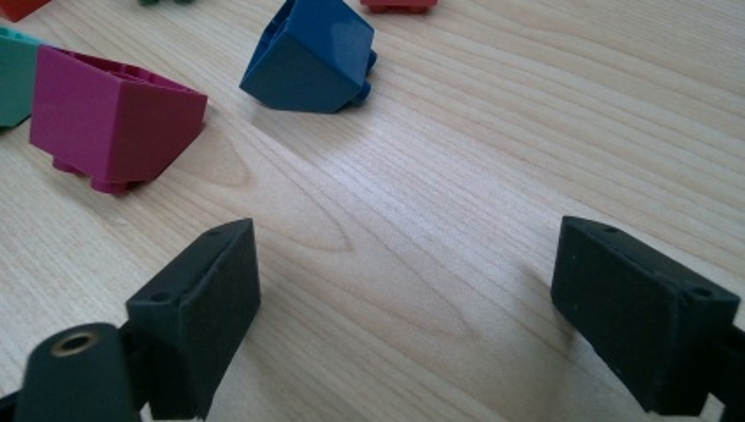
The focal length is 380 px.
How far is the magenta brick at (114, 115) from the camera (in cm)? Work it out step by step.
Real size ≈ 3.7 cm
Endpoints: (97, 189), (126, 64)
Size in the image = √((126 − 97)² + (189 − 64)²) = 128 px
Distance = focal length × real size / size in the image = 380 × 3.7 / 128 = 11.0 cm
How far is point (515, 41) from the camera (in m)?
0.152
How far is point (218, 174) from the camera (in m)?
0.122
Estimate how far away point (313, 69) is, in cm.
11.5
